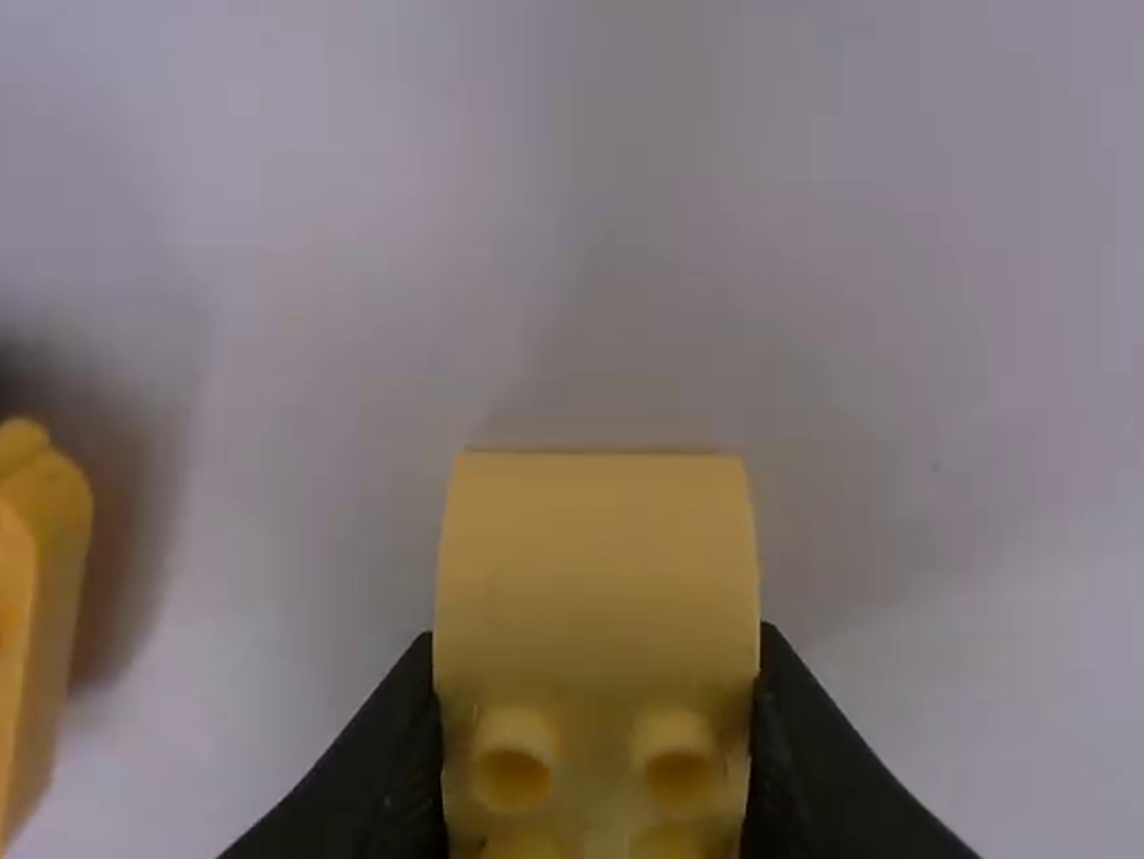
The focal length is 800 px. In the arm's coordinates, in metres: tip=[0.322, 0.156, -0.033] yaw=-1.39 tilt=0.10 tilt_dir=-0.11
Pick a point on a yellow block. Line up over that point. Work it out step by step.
Yellow block: pixel (601, 564)
Spot straight below the gripper: (592, 673)
Gap right in the picture ~ 0.001 m
Gap up in the picture ~ 0.023 m
Picture right, in the arm's axes = (cos(yaw), sin(yaw)) = (cos(-1.39), sin(-1.39)) = (0.180, -0.984)
Picture up, in the arm's axes = (-sin(yaw), cos(yaw)) = (0.984, 0.180)
Move = gap right * picture right + gap up * picture up = 0.001 * (0.180, -0.984) + 0.023 * (0.984, 0.180) = (0.023, 0.003) m
Target = tip + move = (0.322, 0.156) + (0.023, 0.003) = (0.345, 0.159) m
Length of the move = sqrt(0.023**2 + 0.003**2) = 0.023 m
Already lined up (within 0.02 m)? 0.023 >= 0.02, so no
